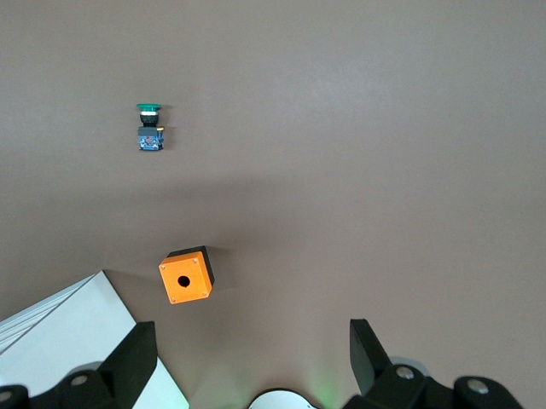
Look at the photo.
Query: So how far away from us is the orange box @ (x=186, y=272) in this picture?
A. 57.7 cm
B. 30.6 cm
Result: A
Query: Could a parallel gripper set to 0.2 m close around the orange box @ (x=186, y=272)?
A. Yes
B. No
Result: A
